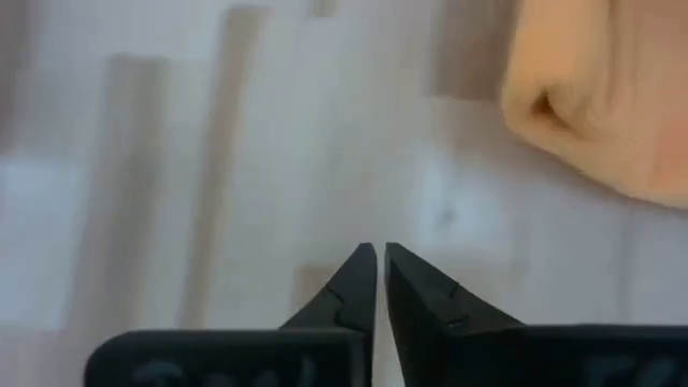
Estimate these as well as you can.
deeper object, the point at column 372, row 269 vs the point at column 367, row 223 = point at column 367, row 223
the point at column 442, row 79 z-depth (meters) = 0.144
Euclidean distance the point at column 349, row 229 to the point at column 372, row 269 (meters) = 0.054
3D distance between the point at column 85, row 356 and the point at column 271, row 217 (meters) = 0.089
depth at the point at column 349, row 229 (meters) = 0.138
estimated 3D distance, the point at column 442, row 79 to the point at column 367, row 223 (meters) = 0.067
the point at column 85, row 356 camera distance (meters) = 0.133
the point at column 271, row 217 z distance from camera (meters) = 0.138
